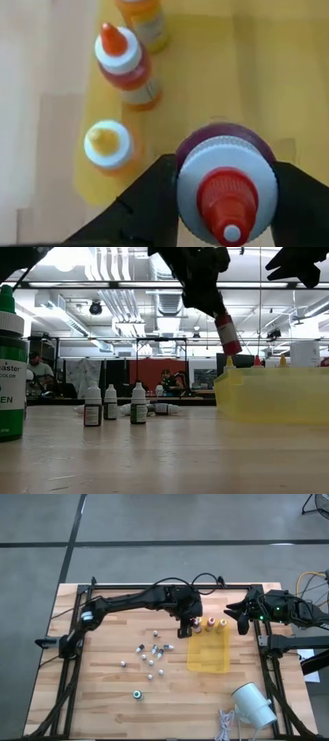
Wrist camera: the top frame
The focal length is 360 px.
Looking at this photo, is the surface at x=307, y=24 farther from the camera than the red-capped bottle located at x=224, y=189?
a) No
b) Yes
b)
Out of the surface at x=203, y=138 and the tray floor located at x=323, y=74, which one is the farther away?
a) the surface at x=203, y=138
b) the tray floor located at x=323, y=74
b)
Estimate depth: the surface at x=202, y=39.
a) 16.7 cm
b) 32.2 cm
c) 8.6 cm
b)
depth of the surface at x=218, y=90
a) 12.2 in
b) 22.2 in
a)
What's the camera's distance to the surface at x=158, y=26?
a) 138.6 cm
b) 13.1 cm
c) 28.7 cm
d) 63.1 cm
c)
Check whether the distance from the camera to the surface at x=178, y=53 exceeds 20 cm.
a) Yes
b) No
a)
